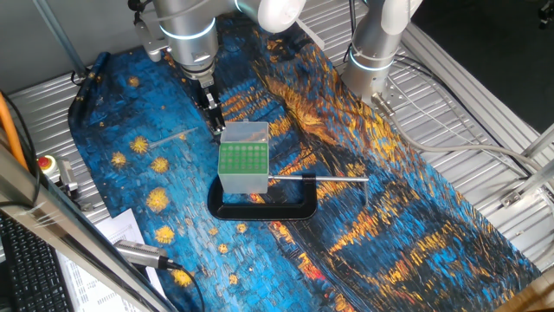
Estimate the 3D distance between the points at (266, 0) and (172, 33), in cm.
18.2
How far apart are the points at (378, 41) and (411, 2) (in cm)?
12.5
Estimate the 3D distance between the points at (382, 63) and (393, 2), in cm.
21.5
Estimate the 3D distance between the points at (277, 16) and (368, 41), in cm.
45.4
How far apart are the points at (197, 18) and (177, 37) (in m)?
0.064
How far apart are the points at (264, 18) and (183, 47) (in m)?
0.169
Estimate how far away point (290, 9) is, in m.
0.661
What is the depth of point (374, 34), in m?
1.007
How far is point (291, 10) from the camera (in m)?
0.666
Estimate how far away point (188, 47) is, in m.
0.727
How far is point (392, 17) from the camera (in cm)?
93.6
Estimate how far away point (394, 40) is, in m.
1.023
